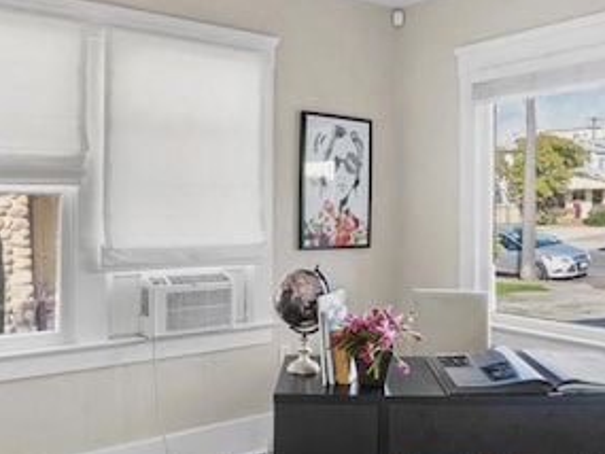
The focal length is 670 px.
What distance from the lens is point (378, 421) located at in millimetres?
2114

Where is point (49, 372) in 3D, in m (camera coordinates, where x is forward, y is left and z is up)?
(3.09, 1.13, -0.65)

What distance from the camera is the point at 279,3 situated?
3755 millimetres

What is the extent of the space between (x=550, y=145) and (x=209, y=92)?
1861mm

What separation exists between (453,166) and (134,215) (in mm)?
1856

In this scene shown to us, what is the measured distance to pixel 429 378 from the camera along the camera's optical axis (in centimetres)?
233

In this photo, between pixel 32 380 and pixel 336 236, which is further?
pixel 336 236

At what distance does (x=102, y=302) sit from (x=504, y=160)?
7.56ft

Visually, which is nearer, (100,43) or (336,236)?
(100,43)

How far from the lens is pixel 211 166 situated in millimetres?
3513

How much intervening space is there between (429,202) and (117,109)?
193 cm

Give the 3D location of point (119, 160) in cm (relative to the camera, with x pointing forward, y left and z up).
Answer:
(321, 86, 32)

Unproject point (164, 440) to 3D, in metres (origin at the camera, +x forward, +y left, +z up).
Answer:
(3.40, 0.68, -1.06)

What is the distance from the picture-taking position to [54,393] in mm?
3109

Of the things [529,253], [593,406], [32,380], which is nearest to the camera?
[593,406]

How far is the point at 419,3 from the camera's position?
4126 mm

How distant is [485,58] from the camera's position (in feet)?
12.2

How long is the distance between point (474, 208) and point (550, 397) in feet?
6.15

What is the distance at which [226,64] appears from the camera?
3.55 m

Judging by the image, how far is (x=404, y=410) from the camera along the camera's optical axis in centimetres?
213

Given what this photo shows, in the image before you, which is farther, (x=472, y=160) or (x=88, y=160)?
(x=472, y=160)

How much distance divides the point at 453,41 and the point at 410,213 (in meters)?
1.09

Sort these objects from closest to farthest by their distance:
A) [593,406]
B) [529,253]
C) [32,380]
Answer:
[593,406]
[32,380]
[529,253]
